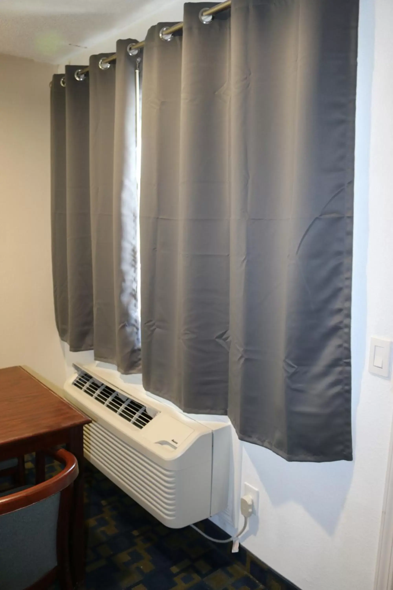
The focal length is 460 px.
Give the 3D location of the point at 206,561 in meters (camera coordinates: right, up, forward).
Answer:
(0.04, -1.11, 1.92)

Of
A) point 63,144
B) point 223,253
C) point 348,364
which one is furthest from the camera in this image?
point 63,144

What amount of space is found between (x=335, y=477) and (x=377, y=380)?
376 millimetres

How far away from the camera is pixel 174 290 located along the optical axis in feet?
6.27

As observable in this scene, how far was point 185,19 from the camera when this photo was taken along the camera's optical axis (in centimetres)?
164

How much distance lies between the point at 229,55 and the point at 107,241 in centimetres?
105

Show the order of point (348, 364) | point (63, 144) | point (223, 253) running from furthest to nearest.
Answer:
point (63, 144), point (223, 253), point (348, 364)

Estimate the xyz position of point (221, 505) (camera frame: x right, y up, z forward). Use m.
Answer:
(0.10, -0.88, 1.92)

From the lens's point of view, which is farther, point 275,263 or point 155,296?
point 155,296

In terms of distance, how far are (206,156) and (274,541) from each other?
147 cm

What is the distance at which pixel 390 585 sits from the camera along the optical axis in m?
1.37

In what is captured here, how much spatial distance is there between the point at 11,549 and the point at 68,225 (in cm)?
167

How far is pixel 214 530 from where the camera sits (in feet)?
6.61

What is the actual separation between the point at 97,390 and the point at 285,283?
1320 mm

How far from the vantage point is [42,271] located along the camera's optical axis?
9.69ft

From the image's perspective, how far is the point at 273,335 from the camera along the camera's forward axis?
1539mm

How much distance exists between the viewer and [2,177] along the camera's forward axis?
2734 millimetres

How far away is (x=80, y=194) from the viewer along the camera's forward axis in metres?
2.48

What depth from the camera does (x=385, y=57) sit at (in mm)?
1270

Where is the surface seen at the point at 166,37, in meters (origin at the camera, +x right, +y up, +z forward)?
(-0.12, 1.00, 1.79)

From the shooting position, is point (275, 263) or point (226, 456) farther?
point (226, 456)

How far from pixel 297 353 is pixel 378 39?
0.92 metres
